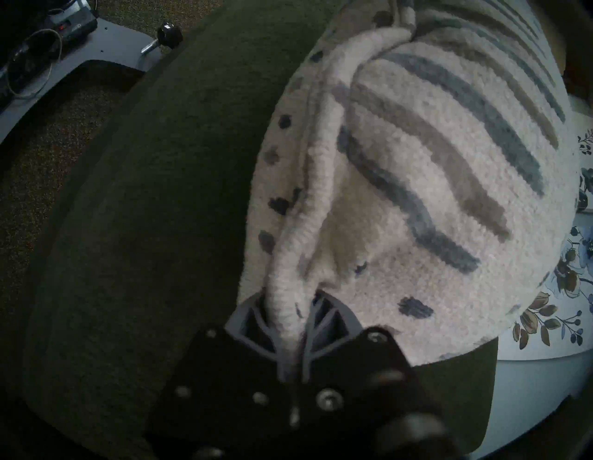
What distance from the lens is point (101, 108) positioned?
0.408 metres

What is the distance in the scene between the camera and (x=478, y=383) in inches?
18.57

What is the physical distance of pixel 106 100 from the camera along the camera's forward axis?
1.358ft

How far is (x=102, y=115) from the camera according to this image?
0.411 m

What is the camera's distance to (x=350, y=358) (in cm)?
6.6

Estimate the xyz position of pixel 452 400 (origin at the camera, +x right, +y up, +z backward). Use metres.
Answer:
(0.402, -0.432, -0.456)

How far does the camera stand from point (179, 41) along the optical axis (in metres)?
0.397

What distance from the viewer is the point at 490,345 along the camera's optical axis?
0.516m

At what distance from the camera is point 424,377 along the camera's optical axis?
0.467 meters

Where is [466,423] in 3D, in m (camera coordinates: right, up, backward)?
(0.460, -0.517, -0.436)

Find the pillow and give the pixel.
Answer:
[417,198]
